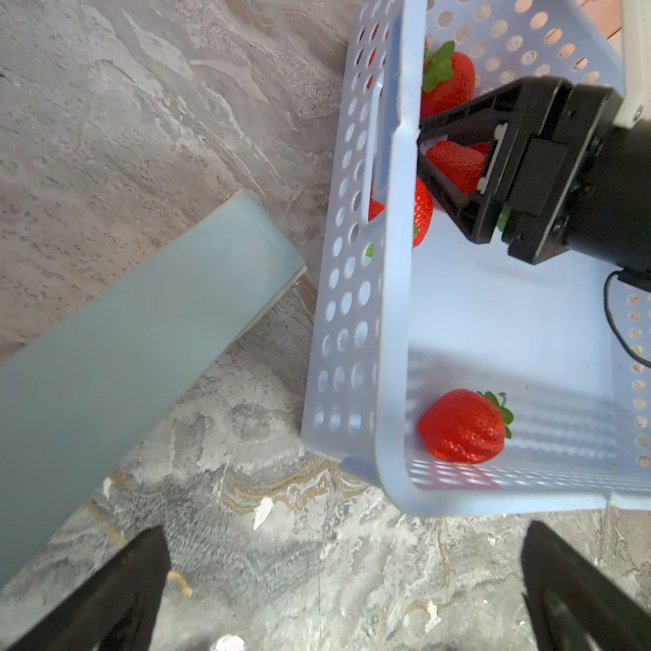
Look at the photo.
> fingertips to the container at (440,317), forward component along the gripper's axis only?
I'd say 14.7cm.
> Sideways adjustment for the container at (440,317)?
It comes to 6.2cm right.
